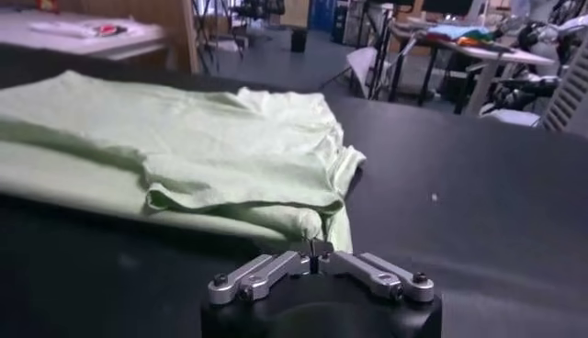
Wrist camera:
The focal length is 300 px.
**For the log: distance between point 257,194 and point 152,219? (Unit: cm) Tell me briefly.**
Measured in 3D, the distance from point 257,194 to point 152,219 is 9.1 cm.

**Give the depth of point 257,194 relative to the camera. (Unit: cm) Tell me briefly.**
From the viewpoint of this photo, point 257,194 is 26.4 cm away.

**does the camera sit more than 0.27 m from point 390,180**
Yes.

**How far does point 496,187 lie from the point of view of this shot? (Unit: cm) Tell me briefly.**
The distance from the camera to point 496,187 is 37.3 cm.

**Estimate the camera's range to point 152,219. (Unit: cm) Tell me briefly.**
Looking through the camera, point 152,219 is about 25.4 cm away.

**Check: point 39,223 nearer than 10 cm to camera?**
No.

